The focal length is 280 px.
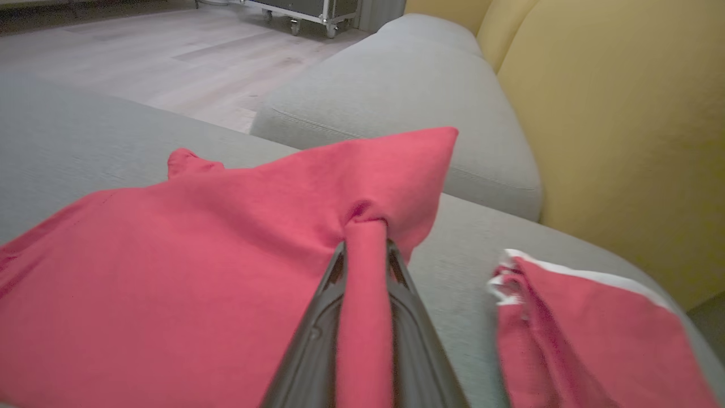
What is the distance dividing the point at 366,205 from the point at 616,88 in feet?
1.900

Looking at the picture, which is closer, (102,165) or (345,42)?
(102,165)

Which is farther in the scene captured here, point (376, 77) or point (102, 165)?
point (376, 77)

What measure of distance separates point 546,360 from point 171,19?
9.226 feet

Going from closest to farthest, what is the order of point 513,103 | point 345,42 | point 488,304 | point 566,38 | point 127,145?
point 488,304
point 127,145
point 566,38
point 513,103
point 345,42

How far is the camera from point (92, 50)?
1314mm

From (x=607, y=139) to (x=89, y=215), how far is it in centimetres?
61.6

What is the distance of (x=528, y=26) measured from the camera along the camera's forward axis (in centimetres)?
102.5

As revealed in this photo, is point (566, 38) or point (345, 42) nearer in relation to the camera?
point (566, 38)

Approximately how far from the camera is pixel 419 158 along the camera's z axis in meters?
0.110

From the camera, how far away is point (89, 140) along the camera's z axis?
25.5 cm

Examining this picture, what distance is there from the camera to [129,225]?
0.141 m

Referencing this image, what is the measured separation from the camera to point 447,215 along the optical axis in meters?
0.299

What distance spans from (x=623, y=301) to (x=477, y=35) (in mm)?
2376

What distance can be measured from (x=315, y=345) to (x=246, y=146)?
0.303 m

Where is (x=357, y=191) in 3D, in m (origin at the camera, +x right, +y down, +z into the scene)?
(-0.002, -0.013, 0.100)

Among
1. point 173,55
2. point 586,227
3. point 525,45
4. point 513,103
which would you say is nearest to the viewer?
point 586,227

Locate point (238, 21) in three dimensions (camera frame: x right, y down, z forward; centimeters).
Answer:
(-102.0, -167.9, 222.9)

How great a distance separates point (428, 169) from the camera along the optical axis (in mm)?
108

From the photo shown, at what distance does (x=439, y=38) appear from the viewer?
1.351 metres

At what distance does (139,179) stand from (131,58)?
5.465 feet

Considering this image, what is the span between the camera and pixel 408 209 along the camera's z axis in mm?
100

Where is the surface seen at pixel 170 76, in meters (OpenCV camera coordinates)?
(-0.890, -0.693, 1.256)
